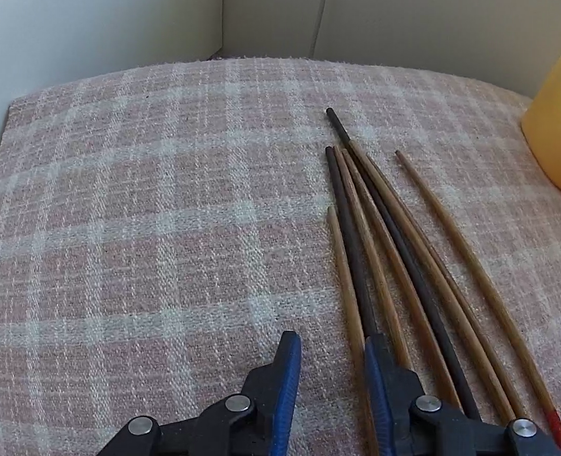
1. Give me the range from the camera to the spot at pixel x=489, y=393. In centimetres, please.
11.1 centimetres
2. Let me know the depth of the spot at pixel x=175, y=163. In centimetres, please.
16.3 centimetres
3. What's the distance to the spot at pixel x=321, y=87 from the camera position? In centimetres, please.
20.4 centimetres
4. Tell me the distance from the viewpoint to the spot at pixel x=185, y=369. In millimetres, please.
114 millimetres
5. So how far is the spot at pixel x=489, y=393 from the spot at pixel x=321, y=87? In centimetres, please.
20.8 centimetres
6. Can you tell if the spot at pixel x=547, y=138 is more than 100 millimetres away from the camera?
Yes
